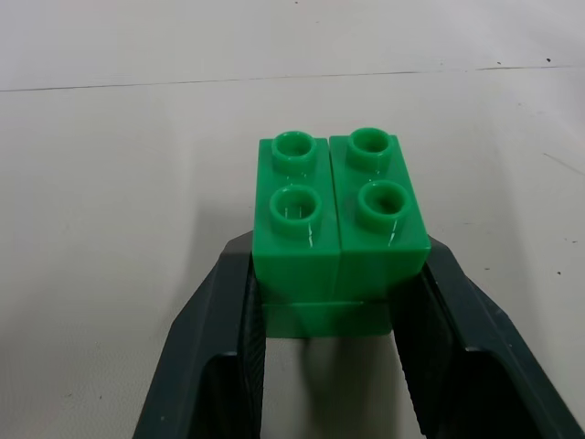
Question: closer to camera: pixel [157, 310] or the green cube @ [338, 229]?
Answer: Pretty sure it's the green cube @ [338, 229].

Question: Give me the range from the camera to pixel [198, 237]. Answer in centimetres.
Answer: Close to 11.2 centimetres.

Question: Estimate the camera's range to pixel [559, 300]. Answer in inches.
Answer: It's roughly 3.9 inches from the lens.

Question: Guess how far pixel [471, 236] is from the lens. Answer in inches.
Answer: Looks like 4.4 inches.

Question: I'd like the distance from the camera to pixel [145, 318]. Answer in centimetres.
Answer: It's 9.5 centimetres away.

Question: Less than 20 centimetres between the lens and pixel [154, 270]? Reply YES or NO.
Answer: YES

